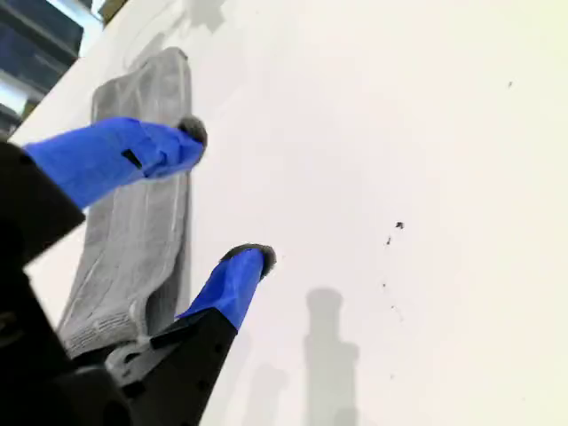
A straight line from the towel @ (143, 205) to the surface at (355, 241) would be 176 millimetres long.
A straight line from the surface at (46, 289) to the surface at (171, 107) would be 192 millimetres long.
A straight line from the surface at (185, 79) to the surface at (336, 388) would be 258 millimetres long.
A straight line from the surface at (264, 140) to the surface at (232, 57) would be 93 millimetres long.
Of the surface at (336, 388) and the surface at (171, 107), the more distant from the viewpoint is the surface at (171, 107).
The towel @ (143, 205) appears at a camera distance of 298 millimetres.
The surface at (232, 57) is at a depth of 304 millimetres.
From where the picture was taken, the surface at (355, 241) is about 191 millimetres away.
